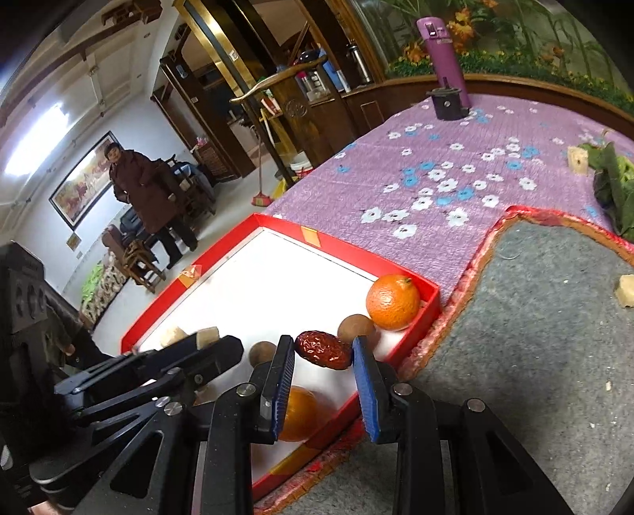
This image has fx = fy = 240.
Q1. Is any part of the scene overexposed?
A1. Yes, there is a bright, washed-out glare at the upper left.

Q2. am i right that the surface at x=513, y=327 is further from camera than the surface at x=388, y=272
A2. No.

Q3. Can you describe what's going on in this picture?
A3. A black gripper holds a wrinkled reddish-brown date above a red-rimmed white box containing oranges and small brown round items, on a table with a purple floral cloth and a grey mat, while a person in a dark coat stands in the room behind.

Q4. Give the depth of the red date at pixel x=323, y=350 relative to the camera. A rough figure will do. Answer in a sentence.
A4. I'd estimate 12 cm.

